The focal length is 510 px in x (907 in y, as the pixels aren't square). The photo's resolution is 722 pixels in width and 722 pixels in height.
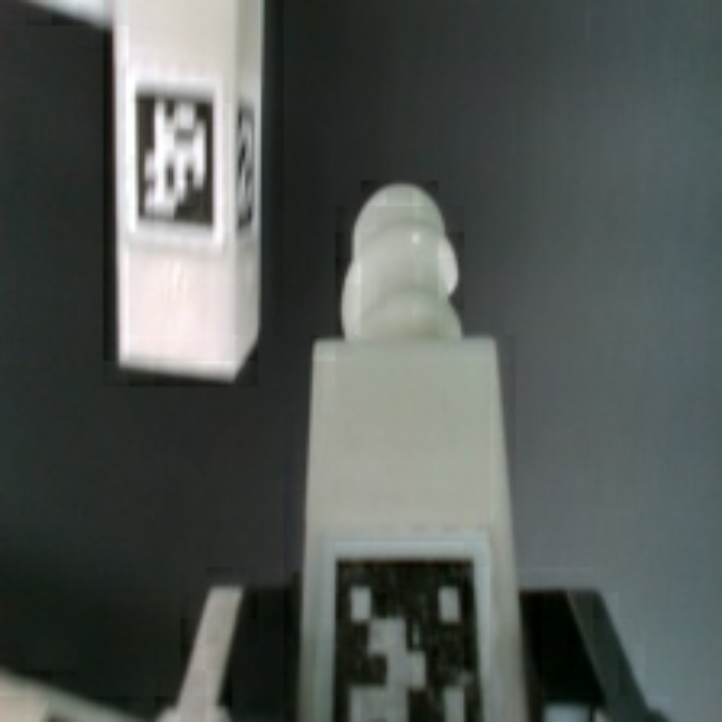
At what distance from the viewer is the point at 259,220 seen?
159mm

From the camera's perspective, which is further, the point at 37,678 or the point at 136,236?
the point at 37,678

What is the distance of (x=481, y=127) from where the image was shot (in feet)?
0.52

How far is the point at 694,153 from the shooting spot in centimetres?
15.8

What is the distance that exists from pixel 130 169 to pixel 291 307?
0.173 ft

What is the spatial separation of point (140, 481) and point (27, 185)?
63 mm

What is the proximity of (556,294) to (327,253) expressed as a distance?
0.07 metres

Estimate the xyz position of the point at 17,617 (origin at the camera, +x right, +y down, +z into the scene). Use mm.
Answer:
(-120, 51, 175)

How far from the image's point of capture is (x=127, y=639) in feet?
0.58

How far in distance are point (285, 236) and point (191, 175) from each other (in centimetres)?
3.7

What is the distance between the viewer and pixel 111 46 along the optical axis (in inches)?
6.11

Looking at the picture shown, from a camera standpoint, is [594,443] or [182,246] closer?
[182,246]

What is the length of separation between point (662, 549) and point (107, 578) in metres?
0.19

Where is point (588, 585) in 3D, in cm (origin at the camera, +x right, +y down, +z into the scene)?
(7.6, 4.4, 17.4)

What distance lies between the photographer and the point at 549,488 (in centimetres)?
17.1

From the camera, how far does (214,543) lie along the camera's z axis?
0.17 m

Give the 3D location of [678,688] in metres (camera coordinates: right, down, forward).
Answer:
(0.109, 0.065, 0.178)

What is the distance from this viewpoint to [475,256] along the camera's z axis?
0.16 meters

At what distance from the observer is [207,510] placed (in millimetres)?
172

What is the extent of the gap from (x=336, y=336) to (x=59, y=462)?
9.5 centimetres

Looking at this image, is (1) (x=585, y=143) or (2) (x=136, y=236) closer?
(2) (x=136, y=236)
